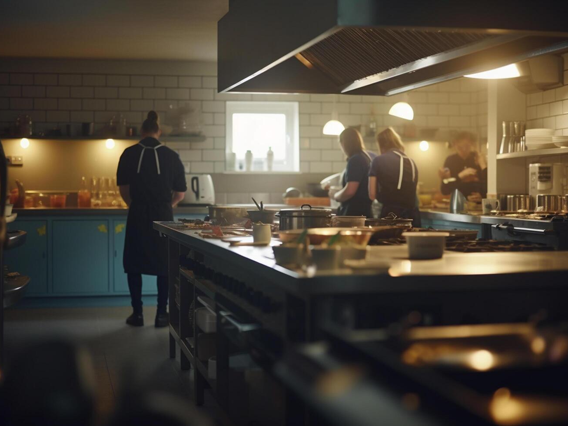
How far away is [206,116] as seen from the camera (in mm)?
7928

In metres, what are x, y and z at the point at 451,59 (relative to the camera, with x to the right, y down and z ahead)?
(0.75, -0.69, 3.16)

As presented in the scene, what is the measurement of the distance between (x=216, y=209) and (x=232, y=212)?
0.35 feet

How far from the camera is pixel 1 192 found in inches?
109

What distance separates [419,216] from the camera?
5.81 metres

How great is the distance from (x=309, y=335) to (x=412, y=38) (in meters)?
1.81

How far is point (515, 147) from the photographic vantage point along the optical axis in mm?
6404

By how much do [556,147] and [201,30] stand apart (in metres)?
3.22

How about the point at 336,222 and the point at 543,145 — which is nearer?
the point at 336,222

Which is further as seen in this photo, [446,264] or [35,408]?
[446,264]

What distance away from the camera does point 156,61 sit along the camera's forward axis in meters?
7.83

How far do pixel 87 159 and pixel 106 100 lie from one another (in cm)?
69

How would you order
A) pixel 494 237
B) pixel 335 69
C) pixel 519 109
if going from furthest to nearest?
pixel 519 109 > pixel 494 237 > pixel 335 69

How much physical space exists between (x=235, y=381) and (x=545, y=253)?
133 cm

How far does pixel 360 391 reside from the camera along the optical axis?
38.9 inches

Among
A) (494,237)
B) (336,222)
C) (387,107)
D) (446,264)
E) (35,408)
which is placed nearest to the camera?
(35,408)

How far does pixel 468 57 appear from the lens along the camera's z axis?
10.3 feet

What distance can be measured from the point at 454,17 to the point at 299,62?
6.23 ft

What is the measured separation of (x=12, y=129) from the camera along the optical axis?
757 centimetres

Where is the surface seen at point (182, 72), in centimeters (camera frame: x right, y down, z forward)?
(-113, -156, 786)

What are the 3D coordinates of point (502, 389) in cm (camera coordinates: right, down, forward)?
(41, 33, 133)

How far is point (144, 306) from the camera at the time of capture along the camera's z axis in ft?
23.0

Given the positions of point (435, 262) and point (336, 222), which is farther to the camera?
point (336, 222)
